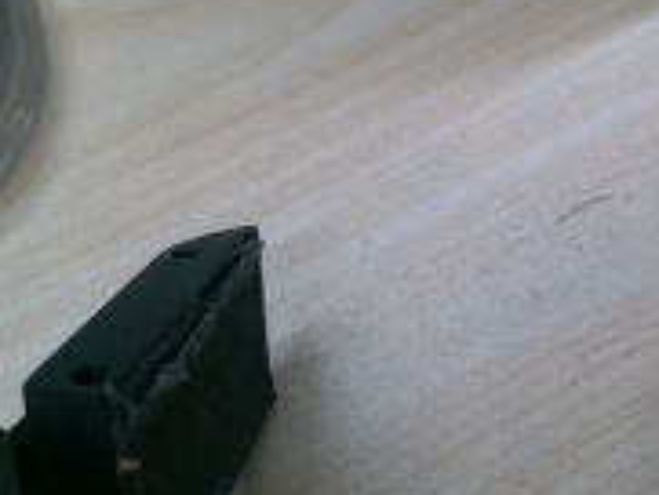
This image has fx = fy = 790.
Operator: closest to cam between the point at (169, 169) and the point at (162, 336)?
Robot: The point at (162, 336).
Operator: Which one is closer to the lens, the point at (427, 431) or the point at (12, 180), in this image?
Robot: The point at (427, 431).
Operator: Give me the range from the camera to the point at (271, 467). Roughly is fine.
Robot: 105 mm.
